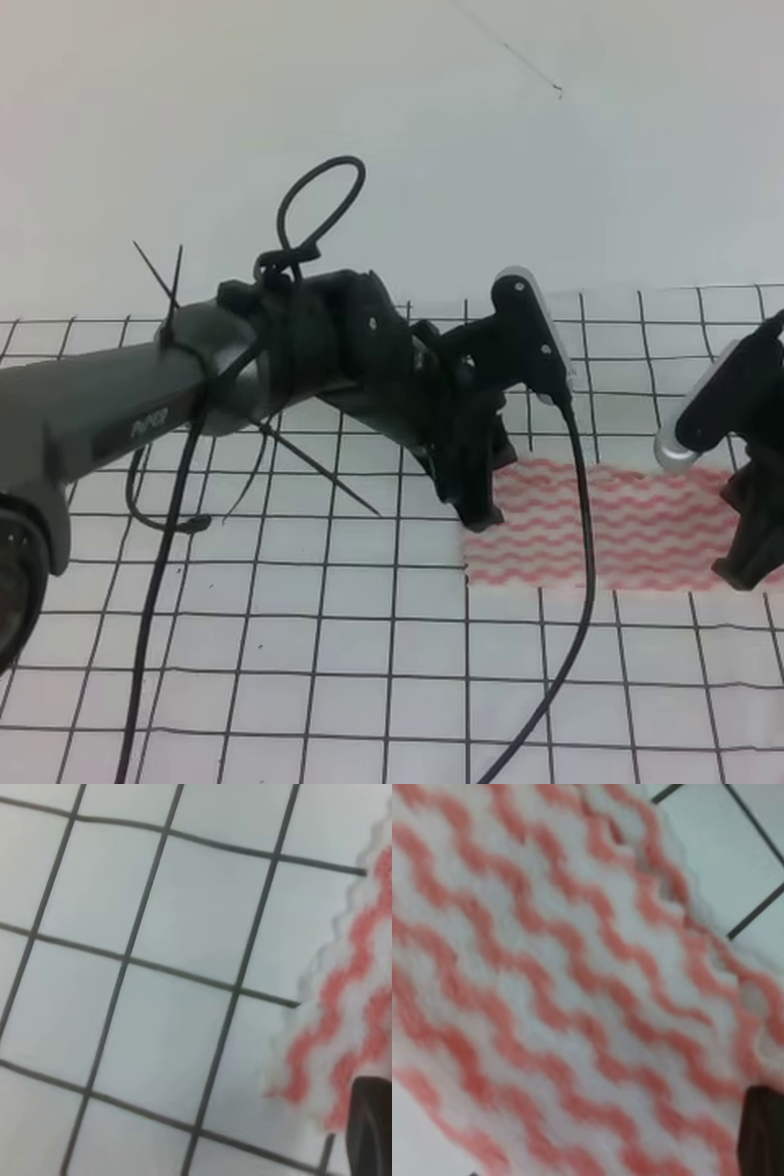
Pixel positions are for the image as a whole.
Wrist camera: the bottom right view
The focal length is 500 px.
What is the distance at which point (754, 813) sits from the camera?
197mm

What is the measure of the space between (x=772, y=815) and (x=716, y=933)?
0.186 ft

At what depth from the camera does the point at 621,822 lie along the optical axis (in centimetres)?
17.2

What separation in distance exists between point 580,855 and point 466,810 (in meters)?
0.037

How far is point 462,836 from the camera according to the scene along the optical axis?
0.151m

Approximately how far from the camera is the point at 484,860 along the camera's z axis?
0.152m

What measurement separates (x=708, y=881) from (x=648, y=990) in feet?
0.162

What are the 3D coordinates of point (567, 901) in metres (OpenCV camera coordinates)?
(-0.007, -0.025, 0.161)

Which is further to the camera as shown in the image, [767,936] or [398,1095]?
[767,936]

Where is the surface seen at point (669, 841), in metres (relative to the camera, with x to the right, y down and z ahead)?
(0.029, -0.049, 0.179)

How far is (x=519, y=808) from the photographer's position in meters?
0.157

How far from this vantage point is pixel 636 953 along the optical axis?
0.527 ft

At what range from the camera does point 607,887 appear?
16.0 cm

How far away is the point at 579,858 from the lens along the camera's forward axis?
15.9 centimetres
